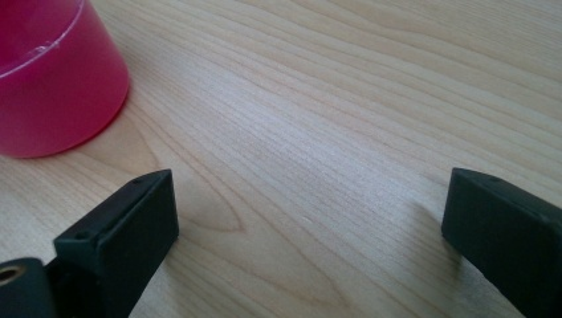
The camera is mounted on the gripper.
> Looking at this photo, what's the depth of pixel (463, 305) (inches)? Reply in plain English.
Measured from the camera, pixel (463, 305) is 3.4 inches away.
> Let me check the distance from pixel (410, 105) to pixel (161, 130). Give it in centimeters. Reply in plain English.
The direct distance between pixel (410, 105) and pixel (161, 130) works out to 10.3 centimeters.
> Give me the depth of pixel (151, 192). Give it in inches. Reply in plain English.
Pixel (151, 192) is at a depth of 2.8 inches.
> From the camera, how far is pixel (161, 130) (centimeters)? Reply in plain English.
From the lens, pixel (161, 130) is about 11.6 centimeters away.
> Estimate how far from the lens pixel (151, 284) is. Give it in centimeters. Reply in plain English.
From the lens, pixel (151, 284) is about 8.9 centimeters away.
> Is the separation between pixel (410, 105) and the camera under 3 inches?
nope
